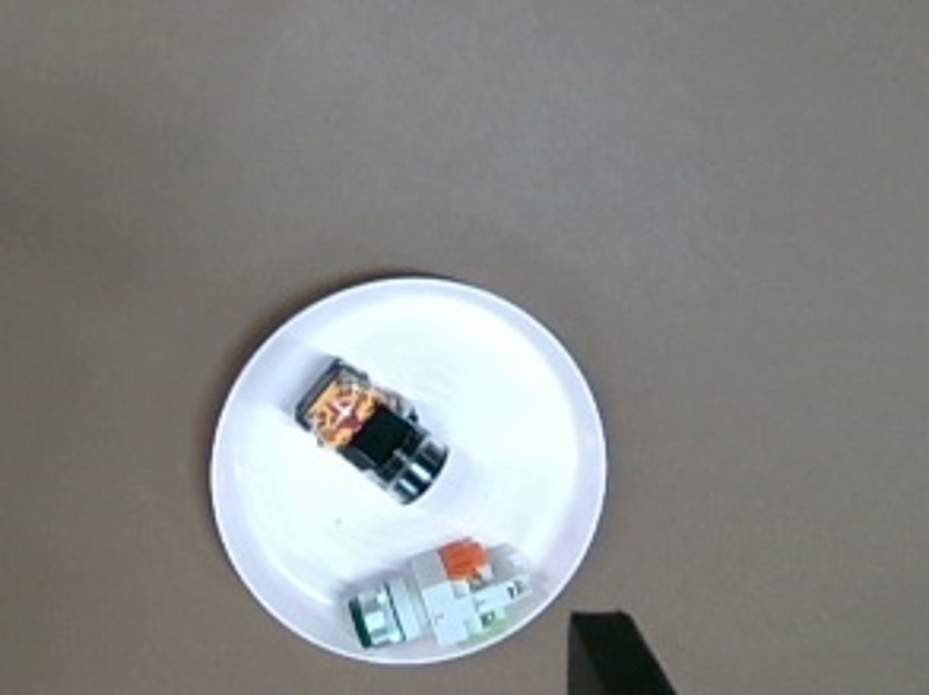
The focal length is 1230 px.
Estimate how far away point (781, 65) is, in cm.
57.7
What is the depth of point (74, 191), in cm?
56.9
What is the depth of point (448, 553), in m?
0.582
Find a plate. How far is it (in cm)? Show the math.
Location: (312, 534)
Opposite edges: (214, 472), (604, 472)
Size in pixels = 604 - 214 = 390 px
Physical size ~ 18.4 cm
Depth = focal length * physical size / size in pixels = 1230 * 18.4 / 390 = 58.0 cm
